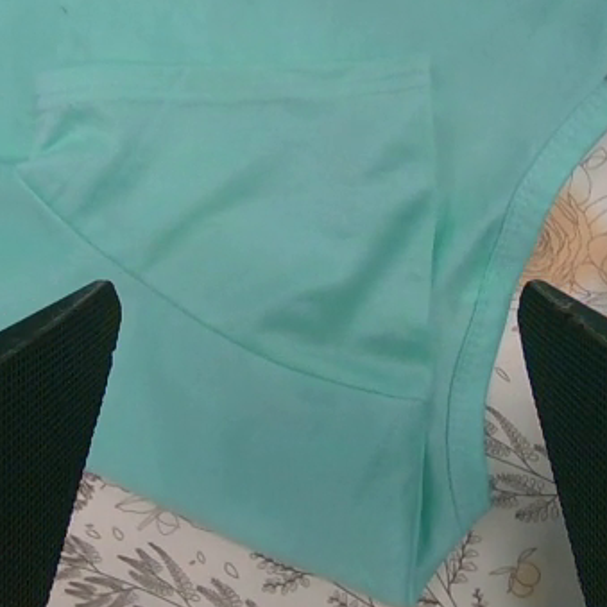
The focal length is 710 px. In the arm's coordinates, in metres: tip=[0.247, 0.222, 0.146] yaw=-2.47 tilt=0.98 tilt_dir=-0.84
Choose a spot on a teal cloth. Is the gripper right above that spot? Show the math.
Teal cloth: at (256, 49)
Going straight down, the gripper lands at: (349, 292)
Error right in the picture ≈ -0.038 m
Error up in the picture ≈ 0.099 m
Picture right, in the arm's axes = (cos(yaw), sin(yaw)) = (cos(-2.47), sin(-2.47)) = (-0.783, -0.622)
Picture up, in the arm's axes = (-sin(yaw), cos(yaw)) = (0.622, -0.783)
Move = error right * picture right + error up * picture up = -0.038 * (-0.783, -0.622) + 0.099 * (0.622, -0.783) = (0.091, -0.054) m
Target = tip + move = (0.247, 0.222) + (0.091, -0.054) = (0.338, 0.168) m
Distance to move = sqrt(0.091^2 + (-0.054)^2) = 0.106 m
Lined up (within 0.02 m)? 0.106 >= 0.02, so no
